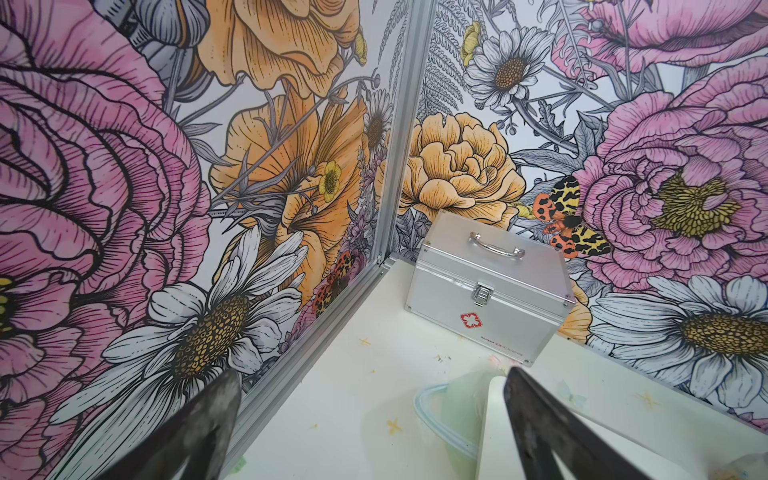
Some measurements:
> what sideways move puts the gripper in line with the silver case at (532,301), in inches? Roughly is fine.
Maybe 10 in right.
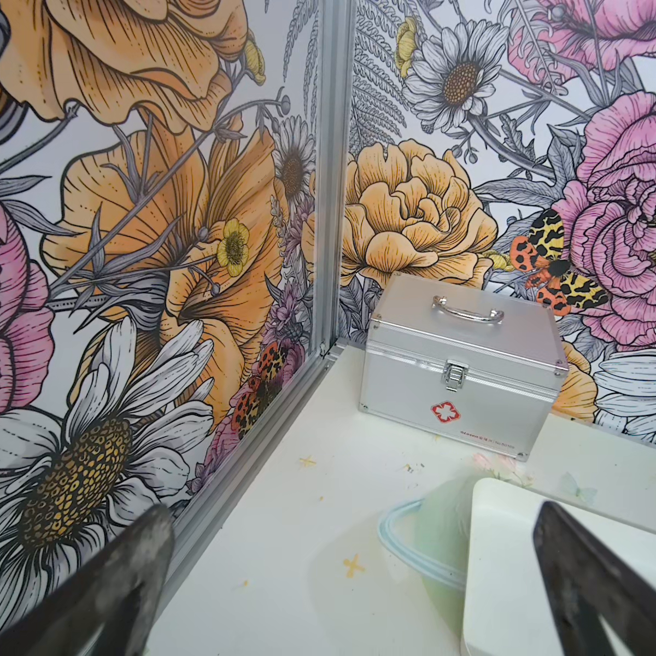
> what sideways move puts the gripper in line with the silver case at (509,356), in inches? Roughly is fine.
Maybe 7 in right.
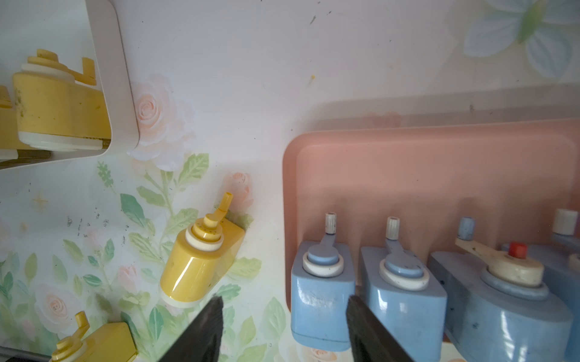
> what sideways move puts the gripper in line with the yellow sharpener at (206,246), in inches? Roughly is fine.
Maybe 3 in left.
